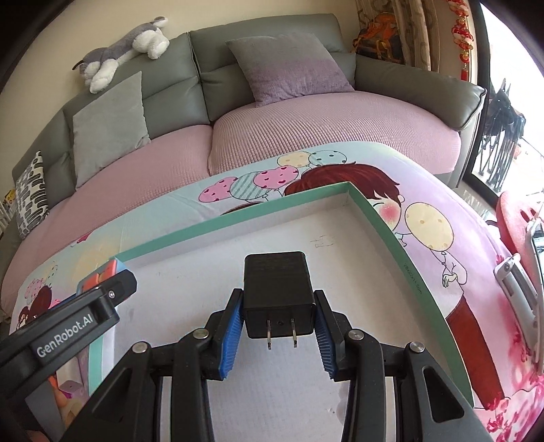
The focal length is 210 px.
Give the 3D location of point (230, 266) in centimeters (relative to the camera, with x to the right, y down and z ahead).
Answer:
(-4.3, 2.4, 19.2)

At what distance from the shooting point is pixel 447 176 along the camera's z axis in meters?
0.534

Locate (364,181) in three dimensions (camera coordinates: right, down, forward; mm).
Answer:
(110, -73, 235)

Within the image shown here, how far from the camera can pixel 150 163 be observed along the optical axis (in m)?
0.464

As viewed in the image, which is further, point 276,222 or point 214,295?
point 276,222

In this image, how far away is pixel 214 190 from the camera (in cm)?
28.9

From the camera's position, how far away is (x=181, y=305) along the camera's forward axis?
173 millimetres

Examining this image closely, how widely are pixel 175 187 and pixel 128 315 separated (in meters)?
0.277

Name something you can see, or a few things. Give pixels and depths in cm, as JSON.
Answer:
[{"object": "teal-rimmed box", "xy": [384, 224], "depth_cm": 15.9}, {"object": "black plug adapter", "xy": [279, 292], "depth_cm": 10.7}]

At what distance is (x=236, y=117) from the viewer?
0.581 m

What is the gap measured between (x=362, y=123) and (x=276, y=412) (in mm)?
531

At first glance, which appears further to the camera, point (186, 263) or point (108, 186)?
point (108, 186)

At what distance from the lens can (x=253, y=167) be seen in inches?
12.46

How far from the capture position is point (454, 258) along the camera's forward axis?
0.143 metres

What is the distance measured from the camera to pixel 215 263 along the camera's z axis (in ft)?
0.645

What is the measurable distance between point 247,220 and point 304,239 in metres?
0.058

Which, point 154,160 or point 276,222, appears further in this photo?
point 154,160

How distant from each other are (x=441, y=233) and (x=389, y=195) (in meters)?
0.075
